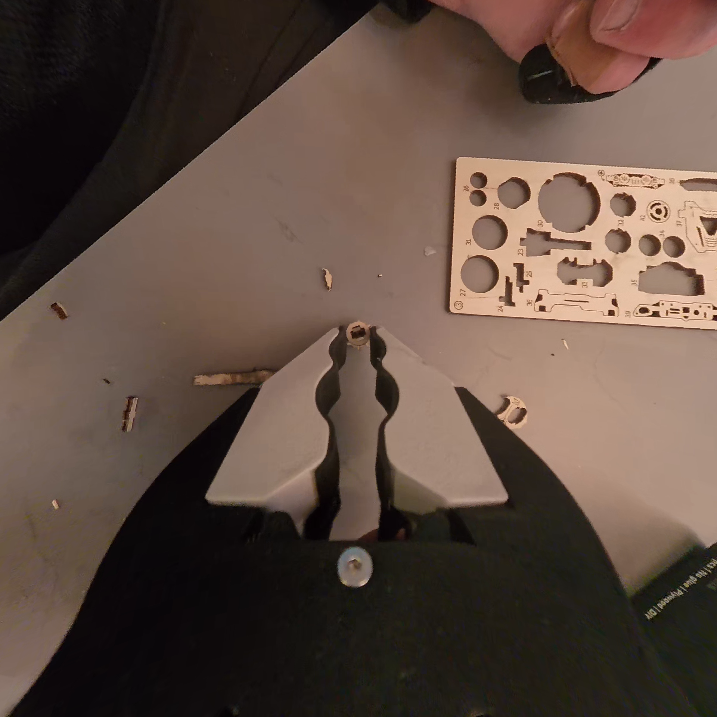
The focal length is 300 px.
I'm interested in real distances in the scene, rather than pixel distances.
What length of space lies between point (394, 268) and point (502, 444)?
0.397 ft

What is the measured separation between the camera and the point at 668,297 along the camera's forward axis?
16.6 centimetres

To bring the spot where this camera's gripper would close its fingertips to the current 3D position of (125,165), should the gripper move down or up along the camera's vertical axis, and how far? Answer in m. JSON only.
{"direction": "up", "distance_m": 0.097}

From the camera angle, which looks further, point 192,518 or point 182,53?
point 182,53

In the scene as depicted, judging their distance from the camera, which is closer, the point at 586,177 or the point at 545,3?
the point at 545,3

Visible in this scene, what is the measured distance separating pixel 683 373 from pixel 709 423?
30mm

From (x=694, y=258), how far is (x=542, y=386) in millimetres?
111

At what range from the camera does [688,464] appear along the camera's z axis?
6.45 inches

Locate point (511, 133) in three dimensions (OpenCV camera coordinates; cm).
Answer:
(8.9, -13.1, 17.6)

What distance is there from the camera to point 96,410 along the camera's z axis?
165 millimetres

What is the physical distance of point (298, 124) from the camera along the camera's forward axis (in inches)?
6.92

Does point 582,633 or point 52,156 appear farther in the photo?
point 52,156

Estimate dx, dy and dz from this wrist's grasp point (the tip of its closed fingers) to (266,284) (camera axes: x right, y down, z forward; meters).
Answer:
(-0.053, -0.027, 0.018)

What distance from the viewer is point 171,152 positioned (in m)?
0.176

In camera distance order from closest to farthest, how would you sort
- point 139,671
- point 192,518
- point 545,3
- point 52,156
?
point 139,671, point 192,518, point 545,3, point 52,156

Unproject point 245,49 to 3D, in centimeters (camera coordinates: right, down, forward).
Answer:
(-6.7, -18.4, 17.9)

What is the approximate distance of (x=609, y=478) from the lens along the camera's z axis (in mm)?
163

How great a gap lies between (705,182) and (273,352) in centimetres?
26.7

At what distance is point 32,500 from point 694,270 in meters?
0.384

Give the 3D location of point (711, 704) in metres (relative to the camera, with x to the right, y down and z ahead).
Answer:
(0.136, 0.134, 0.116)

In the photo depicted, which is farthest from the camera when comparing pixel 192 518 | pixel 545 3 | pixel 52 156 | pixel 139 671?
pixel 52 156

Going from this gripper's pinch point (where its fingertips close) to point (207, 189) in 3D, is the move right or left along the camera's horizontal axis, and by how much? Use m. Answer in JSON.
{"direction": "left", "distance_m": 0.087}

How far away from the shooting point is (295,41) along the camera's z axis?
180 mm

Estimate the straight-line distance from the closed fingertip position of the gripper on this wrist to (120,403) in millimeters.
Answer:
138

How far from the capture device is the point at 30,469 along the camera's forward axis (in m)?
0.163

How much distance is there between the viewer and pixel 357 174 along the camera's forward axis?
174mm

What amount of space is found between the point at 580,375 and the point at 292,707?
18.8 cm
